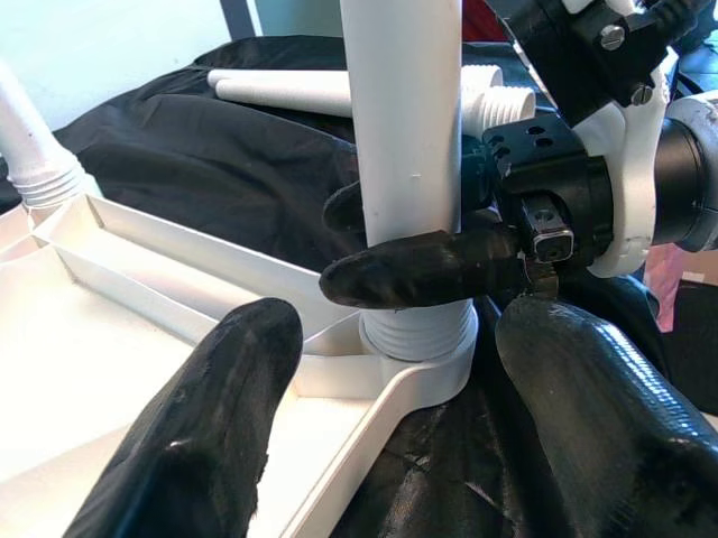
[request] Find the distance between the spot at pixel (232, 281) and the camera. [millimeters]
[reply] Approximately 269 mm.
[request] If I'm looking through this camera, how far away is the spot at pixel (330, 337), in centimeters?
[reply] Approximately 20.7 cm.
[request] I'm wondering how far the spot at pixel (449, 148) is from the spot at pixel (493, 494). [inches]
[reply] Approximately 5.2 in.
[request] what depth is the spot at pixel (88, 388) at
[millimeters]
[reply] Approximately 231 mm.
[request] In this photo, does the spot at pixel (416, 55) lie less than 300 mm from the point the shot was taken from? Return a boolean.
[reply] True
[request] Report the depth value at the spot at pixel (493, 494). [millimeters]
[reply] Approximately 177 mm.
